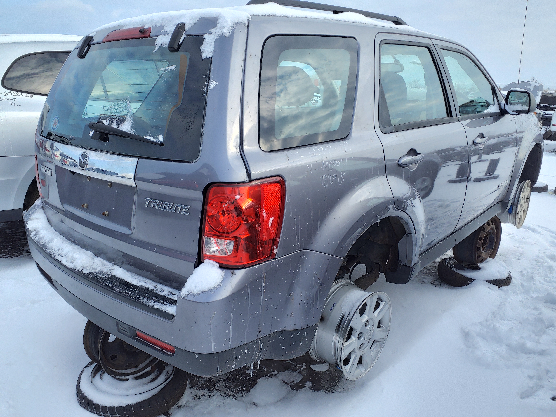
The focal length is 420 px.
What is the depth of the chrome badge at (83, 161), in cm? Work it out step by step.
Opposite edges: (85, 152), (81, 168)
Physical size ≈ 6.6 cm
Apparent size = √((85 − 81)² + (168 − 152)²) = 16 px
Depth = focal length × physical size ÷ apparent size = 420 × 6.6 ÷ 16 = 173.2 cm
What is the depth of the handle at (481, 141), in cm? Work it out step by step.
Opposite edges: (482, 132), (474, 145)
Physical size ≈ 10.0 cm
Apparent size = √((482 − 474)² + (145 − 132)²) = 15 px
Depth = focal length × physical size ÷ apparent size = 420 × 10.0 ÷ 15 = 280.0 cm
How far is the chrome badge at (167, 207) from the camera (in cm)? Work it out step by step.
Opposite edges: (145, 202), (188, 210)
Physical size ≈ 14.8 cm
Apparent size = √((188 − 145)² + (210 − 202)²) = 44 px
Depth = focal length × physical size ÷ apparent size = 420 × 14.8 ÷ 44 = 141.3 cm
